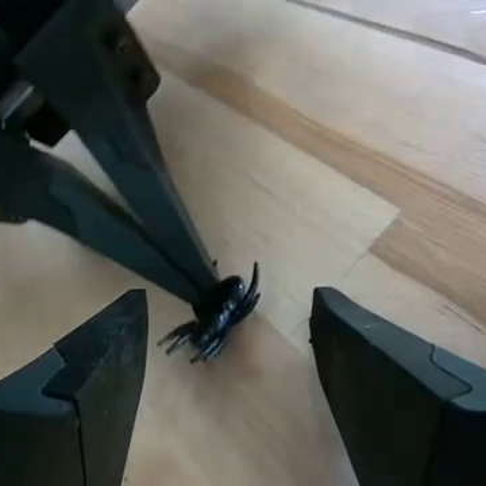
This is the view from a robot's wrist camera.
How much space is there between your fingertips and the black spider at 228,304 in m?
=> Around 0.005 m to the black spider at 228,304.
